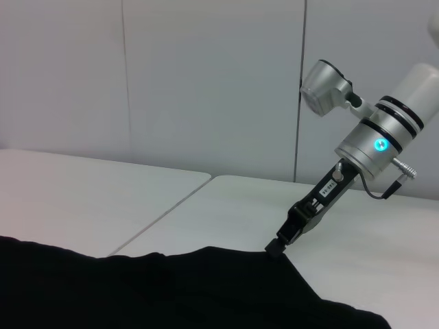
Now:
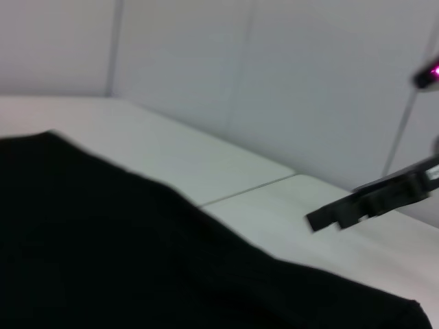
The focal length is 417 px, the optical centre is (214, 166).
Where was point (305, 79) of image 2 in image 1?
[191, 79]
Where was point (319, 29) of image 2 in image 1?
[187, 25]
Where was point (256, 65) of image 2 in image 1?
[137, 77]
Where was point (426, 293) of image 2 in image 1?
[365, 271]
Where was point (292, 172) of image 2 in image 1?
[208, 176]
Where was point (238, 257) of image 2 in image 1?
[158, 310]
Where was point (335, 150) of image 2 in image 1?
[243, 142]
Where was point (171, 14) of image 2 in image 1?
[29, 46]
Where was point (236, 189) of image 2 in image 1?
[149, 219]
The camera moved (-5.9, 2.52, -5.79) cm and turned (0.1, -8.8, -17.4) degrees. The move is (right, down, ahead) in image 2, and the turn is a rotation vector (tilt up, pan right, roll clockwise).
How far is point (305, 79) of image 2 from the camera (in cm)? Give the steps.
In image 1: (191, 79)
Lens distortion: small
Corrected for the turn = (191, 79) rotated by (-0.1, 8.8, 17.4) degrees = (281, 86)
Shift in x = 281 - 305 = -24 px
Pixels from centre = 281 - 214 = 67 px
Depth = (focal length * move right - pixels from centre * move ahead) / shift = (417 * (-5.9) - 67 * (-5.79)) / (-24) = (-2460.3 - (-387.93)) / (-24) = -2072.37 / (-24) = 86.3 cm
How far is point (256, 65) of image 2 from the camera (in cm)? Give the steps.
In image 1: (137, 77)
Lens distortion: small
Corrected for the turn = (137, 77) rotated by (-0.1, 8.8, 17.4) degrees = (230, 70)
Shift in x = 230 - 256 = -26 px
Pixels from centre = 230 - 214 = 16 px
Depth = (focal length * move right - pixels from centre * move ahead) / shift = (417 * (-5.9) - 16 * (-5.79)) / (-26) = (-2460.3 - (-92.64)) / (-26) = -2367.66 / (-26) = 91.1 cm
